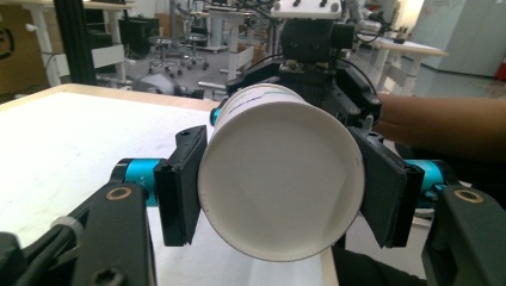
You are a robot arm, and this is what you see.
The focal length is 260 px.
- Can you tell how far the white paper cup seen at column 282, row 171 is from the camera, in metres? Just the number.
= 0.085
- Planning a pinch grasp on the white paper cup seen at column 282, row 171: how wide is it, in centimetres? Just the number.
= 5.4
